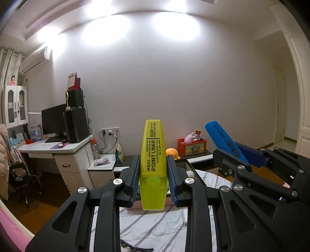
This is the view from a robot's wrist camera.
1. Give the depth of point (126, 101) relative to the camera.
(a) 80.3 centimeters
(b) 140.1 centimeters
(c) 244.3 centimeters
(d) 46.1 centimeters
b
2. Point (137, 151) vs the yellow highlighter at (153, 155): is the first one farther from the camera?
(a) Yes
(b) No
a
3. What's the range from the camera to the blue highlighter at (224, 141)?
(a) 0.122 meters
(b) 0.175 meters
a
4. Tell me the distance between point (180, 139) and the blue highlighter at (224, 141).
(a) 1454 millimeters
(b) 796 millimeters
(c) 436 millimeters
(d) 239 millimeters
a
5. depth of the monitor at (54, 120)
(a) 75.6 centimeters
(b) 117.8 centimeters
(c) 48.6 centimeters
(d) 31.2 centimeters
b
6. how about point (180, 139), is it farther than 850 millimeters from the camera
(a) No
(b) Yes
b
